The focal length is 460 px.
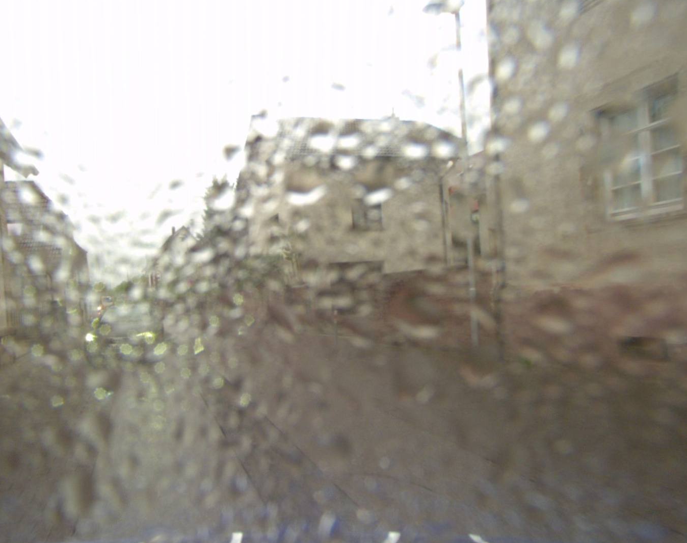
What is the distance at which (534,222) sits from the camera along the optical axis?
794cm

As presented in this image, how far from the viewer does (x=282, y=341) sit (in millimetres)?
14413

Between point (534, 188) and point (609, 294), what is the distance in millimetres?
1942

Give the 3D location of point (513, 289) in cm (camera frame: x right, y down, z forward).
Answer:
(258, 33, 836)

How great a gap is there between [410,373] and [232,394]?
3108 millimetres

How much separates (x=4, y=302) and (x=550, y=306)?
11.0 meters

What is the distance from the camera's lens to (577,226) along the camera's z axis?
7285 millimetres

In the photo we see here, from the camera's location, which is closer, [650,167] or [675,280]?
[675,280]

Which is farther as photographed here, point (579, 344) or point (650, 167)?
point (579, 344)

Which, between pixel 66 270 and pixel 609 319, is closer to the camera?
pixel 609 319

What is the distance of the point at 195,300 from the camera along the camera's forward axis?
4088 centimetres

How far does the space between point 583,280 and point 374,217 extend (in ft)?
44.2

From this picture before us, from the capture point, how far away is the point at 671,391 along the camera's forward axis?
20.1ft

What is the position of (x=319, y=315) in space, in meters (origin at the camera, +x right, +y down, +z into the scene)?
(-1.11, 1.69, 17.89)

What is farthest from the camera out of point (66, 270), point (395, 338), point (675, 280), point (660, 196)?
point (66, 270)

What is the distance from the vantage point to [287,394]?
7274 millimetres

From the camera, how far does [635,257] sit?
21.5ft

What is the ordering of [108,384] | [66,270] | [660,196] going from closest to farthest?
[660,196], [108,384], [66,270]

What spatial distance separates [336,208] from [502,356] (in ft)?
38.0

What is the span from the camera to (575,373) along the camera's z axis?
286 inches

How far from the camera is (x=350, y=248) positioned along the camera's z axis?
62.8 feet

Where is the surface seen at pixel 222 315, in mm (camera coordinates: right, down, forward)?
(-7320, 2599, 26366)

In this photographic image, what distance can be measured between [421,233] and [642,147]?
13967mm
